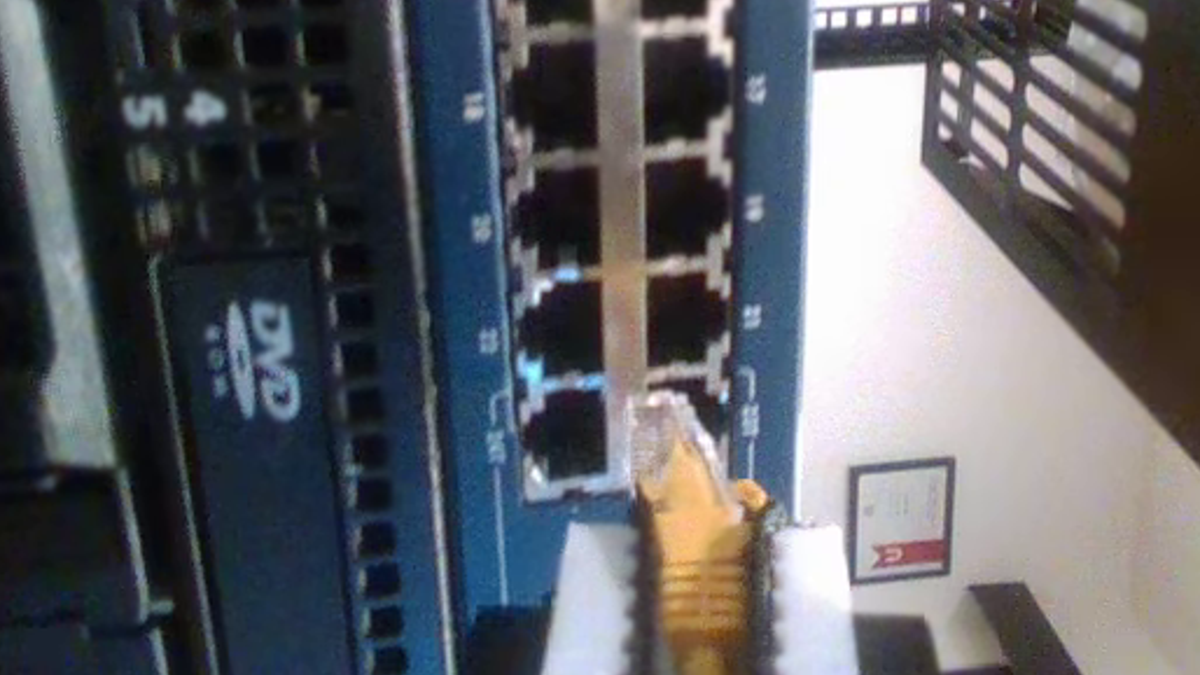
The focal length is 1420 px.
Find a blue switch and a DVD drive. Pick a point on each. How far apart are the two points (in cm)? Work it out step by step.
Blue switch: at (461, 290), depth ≈ 16.0 cm
DVD drive: at (271, 442), depth ≈ 15.2 cm
Gap in the image plane ≈ 2.4 cm
Depth gap = 16.0 − 15.2 = 0.8 cm
Straight-line distance = √(gap in the image plane² + depth gap²) = √(2.4² + 0.8²) = 2.5 cm
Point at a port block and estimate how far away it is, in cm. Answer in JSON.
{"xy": [612, 113], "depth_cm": 15.6}
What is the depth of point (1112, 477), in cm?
467.7
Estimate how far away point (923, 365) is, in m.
4.335
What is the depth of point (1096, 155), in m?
0.443
